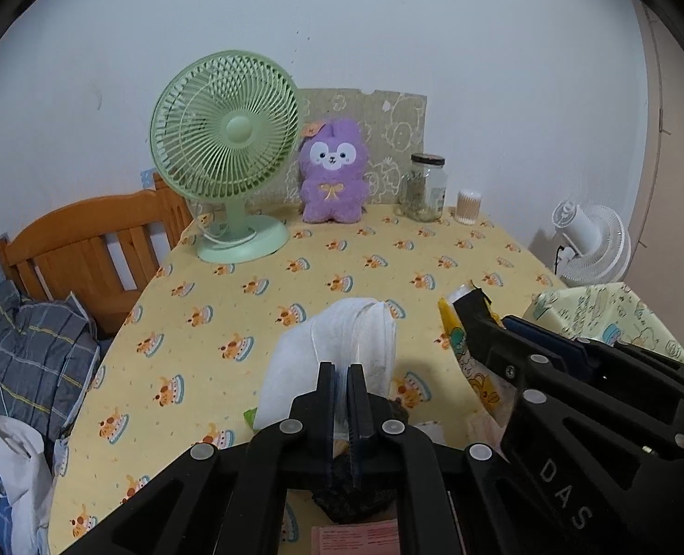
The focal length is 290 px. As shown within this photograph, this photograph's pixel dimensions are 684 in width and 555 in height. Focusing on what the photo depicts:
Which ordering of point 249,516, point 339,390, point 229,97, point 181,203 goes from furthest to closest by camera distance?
point 181,203 > point 229,97 > point 339,390 > point 249,516

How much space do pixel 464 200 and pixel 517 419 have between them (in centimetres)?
59.4

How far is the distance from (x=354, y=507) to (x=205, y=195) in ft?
1.254

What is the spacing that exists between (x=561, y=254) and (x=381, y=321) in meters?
0.789

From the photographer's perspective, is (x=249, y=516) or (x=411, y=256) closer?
(x=249, y=516)

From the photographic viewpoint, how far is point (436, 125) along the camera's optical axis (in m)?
0.577

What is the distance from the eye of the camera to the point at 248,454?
0.195 feet

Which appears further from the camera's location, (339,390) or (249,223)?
(249,223)

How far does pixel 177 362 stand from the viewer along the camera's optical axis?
0.259 meters

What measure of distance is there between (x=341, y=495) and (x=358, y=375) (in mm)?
108

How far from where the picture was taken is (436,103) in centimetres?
54.7

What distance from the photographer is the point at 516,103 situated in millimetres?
543

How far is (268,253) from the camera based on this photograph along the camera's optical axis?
18.05 inches

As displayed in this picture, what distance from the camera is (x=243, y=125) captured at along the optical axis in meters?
0.299

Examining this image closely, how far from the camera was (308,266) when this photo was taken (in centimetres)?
42.2

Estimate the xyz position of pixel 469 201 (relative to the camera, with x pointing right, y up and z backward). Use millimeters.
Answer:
(276, 170, -563)

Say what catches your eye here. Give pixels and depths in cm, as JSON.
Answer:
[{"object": "yellow tablecloth", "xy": [315, 270], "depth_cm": 41.4}]

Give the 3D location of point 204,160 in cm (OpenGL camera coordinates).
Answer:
(-16.8, 14.8, -30.2)
